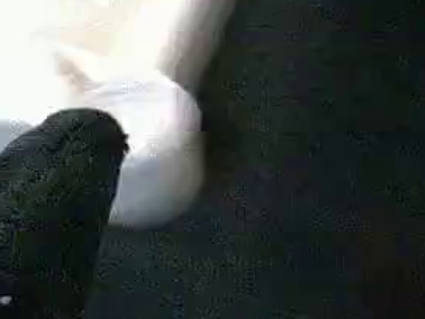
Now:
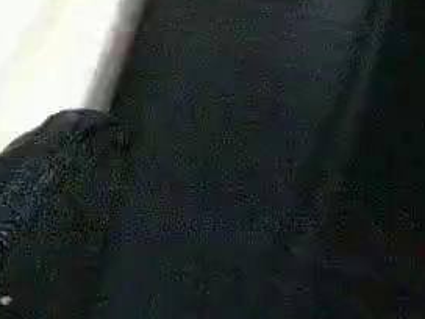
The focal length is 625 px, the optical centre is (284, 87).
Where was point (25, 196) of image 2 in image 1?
on the gripper
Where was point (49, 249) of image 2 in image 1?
on the gripper
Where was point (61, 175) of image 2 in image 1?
on the gripper
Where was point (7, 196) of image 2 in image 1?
on the gripper
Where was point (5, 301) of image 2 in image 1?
on the gripper
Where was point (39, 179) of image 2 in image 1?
on the gripper
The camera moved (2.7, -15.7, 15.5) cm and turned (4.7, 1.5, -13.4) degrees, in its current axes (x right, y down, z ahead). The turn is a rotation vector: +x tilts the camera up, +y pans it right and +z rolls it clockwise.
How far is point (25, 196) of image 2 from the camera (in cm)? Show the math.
In image 1: it moves with the camera, so can't triangulate
Estimated depth ~ 7.2 cm
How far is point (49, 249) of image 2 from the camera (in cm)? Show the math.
In image 1: it moves with the camera, so can't triangulate
Estimated depth ~ 7.3 cm
